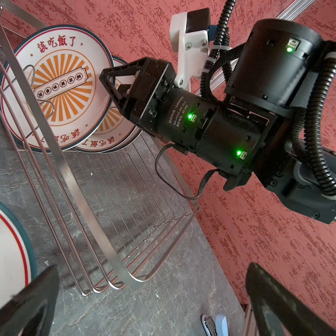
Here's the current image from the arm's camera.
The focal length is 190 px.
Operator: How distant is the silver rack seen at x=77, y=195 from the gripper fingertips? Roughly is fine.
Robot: 5 in
